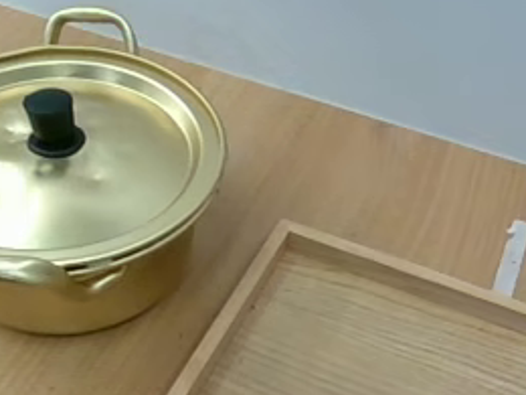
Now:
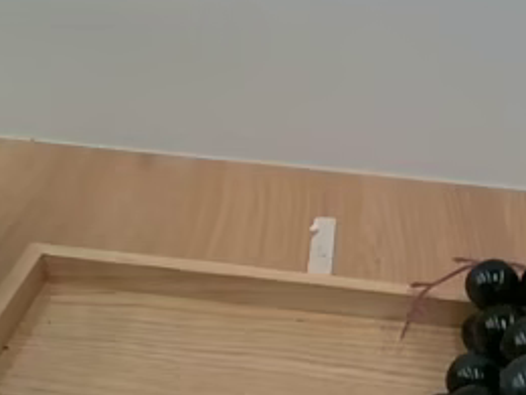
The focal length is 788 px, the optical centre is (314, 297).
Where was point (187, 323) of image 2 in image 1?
[391, 312]
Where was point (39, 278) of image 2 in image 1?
[283, 249]
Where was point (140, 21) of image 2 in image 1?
[400, 14]
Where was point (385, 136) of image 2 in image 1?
out of view
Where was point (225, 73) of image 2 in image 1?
[464, 71]
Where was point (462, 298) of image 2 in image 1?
out of view
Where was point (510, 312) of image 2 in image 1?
out of view
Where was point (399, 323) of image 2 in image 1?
out of view
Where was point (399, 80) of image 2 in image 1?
out of view
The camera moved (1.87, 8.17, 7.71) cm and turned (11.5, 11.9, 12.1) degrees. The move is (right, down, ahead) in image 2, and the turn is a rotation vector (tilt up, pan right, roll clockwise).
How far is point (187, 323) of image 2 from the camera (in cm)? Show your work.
In image 1: (391, 312)
Lens distortion: small
Corrected for the turn = (391, 312) rotated by (-11.5, -11.9, -12.1) degrees = (246, 473)
Disparity in y = 473 - 323 = 150 px
Pixels from centre = 473 - 297 = 176 px
Depth = (focal length · move down - pixels from centre · move ahead) / disparity = (788 · 8.17 - 176 · 7.71) / 150 = (6437.96 - 1356.96) / 150 = 5081 / 150 = 33.9 cm
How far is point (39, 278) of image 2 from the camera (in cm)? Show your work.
In image 1: (283, 249)
Lens distortion: small
Corrected for the turn = (283, 249) rotated by (-11.5, -11.9, -12.1) degrees = (122, 434)
Disparity in y = 434 - 278 = 156 px
Pixels from centre = 434 - 297 = 137 px
Depth = (focal length · move down - pixels from centre · move ahead) / disparity = (788 · 8.17 - 137 · 7.71) / 156 = (6437.96 - 1056.27) / 156 = 5381.69 / 156 = 34.5 cm
